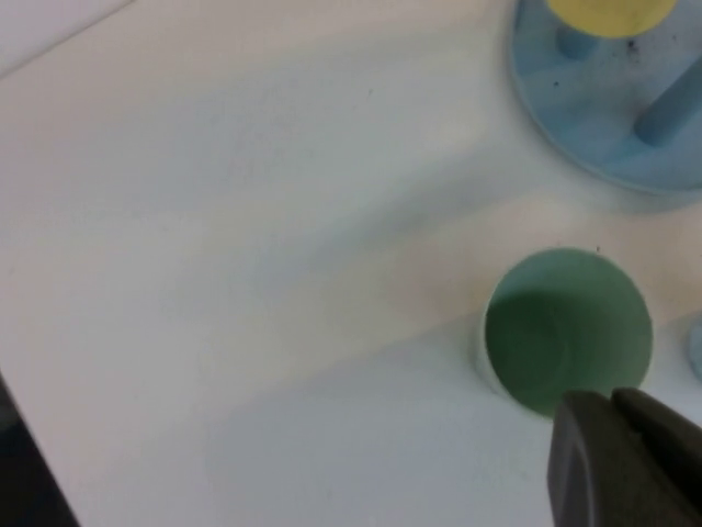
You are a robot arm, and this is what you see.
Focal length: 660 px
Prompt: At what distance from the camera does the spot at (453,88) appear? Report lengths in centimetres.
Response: 44 cm

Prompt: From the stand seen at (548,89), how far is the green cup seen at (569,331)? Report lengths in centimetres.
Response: 16 cm

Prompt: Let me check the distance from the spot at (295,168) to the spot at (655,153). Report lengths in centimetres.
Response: 23 cm

